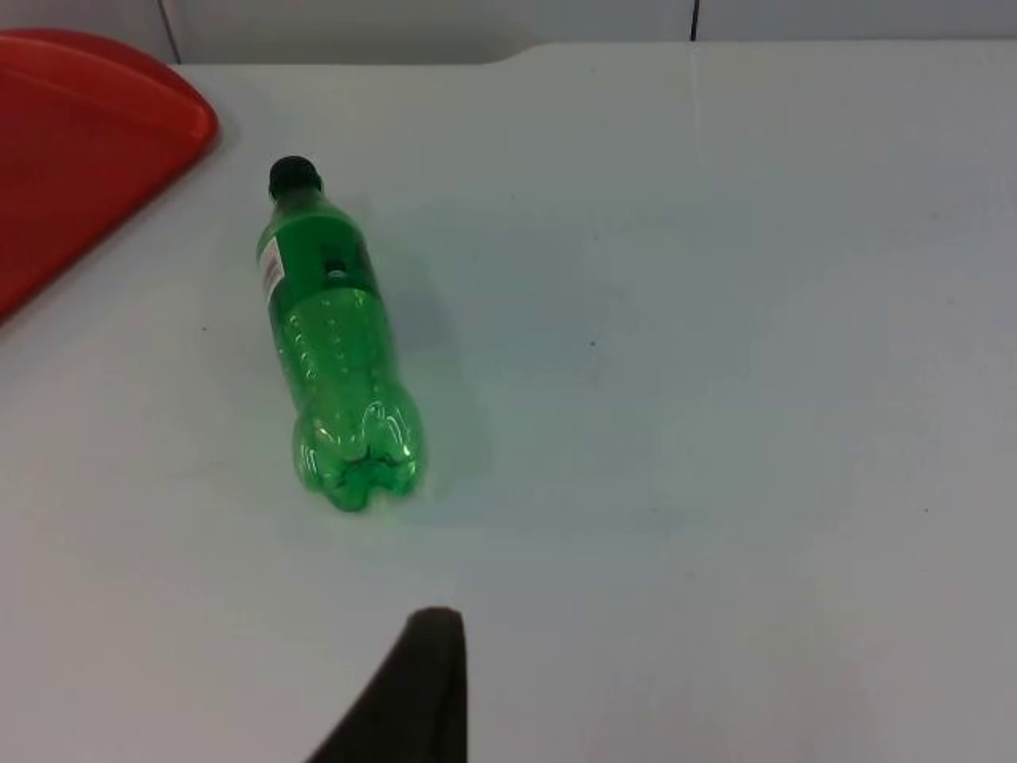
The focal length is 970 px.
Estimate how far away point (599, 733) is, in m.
0.39
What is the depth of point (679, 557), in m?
0.44
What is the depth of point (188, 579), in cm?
44.6
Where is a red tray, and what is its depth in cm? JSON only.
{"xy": [100, 126], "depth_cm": 67.3}
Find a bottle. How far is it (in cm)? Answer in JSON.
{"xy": [358, 433], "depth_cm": 43.3}
